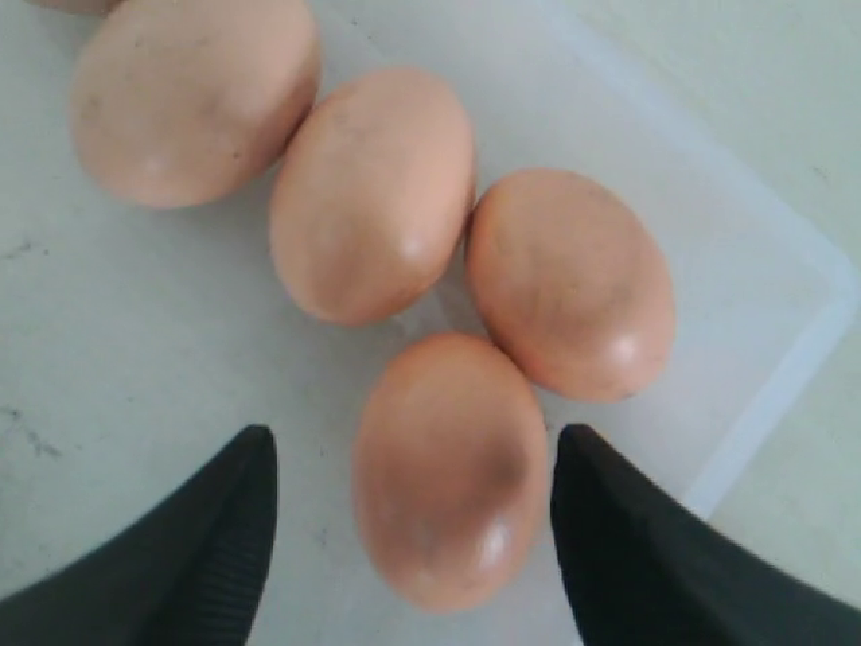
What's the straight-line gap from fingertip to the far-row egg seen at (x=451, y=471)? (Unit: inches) 0.3 inches.
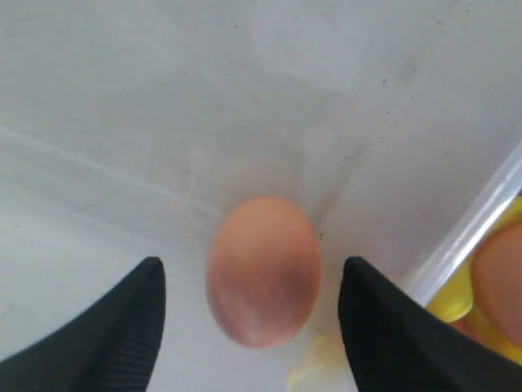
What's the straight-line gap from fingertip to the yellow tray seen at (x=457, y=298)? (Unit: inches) 2.5 inches.
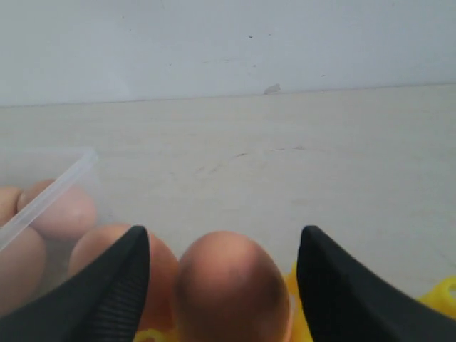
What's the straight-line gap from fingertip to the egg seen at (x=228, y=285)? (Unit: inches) 0.6 inches.
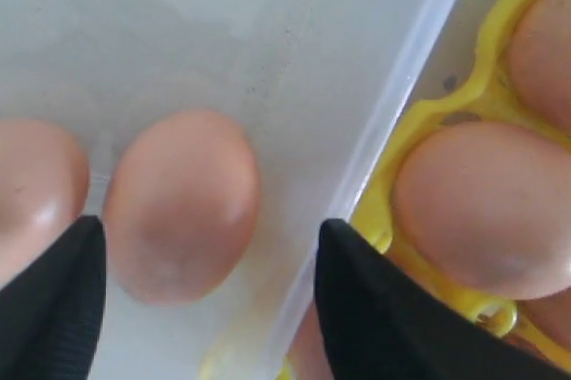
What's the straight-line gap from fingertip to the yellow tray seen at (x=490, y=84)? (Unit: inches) 3.3 inches.
